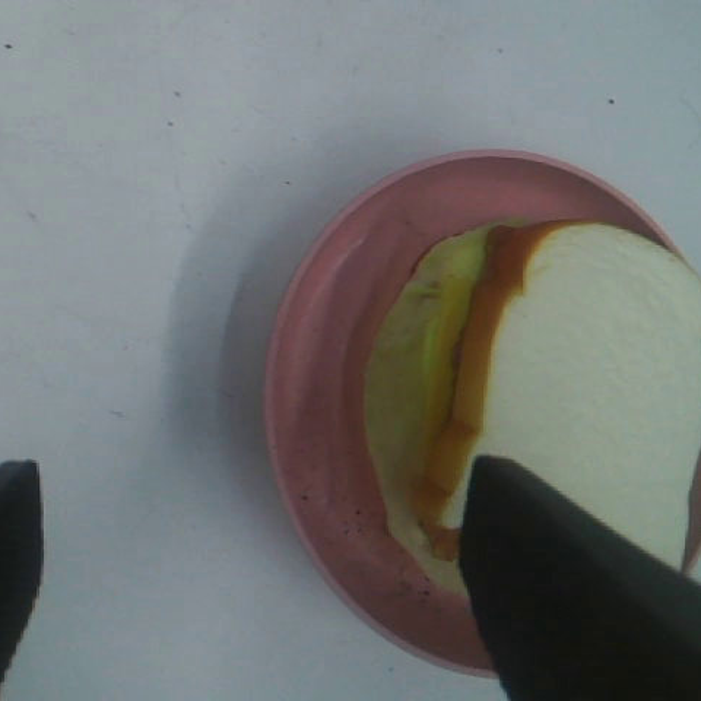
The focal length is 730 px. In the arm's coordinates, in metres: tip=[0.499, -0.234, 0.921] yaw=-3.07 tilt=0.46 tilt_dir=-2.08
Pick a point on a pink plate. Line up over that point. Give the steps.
Pink plate: pixel (362, 259)
Going straight down, the gripper lands at: (128, 407)
Error right in the image: about 0.096 m
Error up in the image: about 0.061 m
Image right, in the arm's axes = (cos(yaw), sin(yaw)) = (cos(-3.07), sin(-3.07)) = (-0.997, -0.072)
Image up, in the arm's axes = (-sin(yaw), cos(yaw)) = (0.072, -0.997)
Move = error right * image right + error up * image up = 0.096 * (-0.997, -0.072) + 0.061 * (0.072, -0.997) = (-0.091, -0.068) m
Target = tip + move = (0.499, -0.234) + (-0.091, -0.068) = (0.408, -0.302) m
Distance to move = sqrt((-0.091)^2 + (-0.068)^2) = 0.114 m
Already lined up (within 0.02 m)? 0.114 >= 0.02, so no
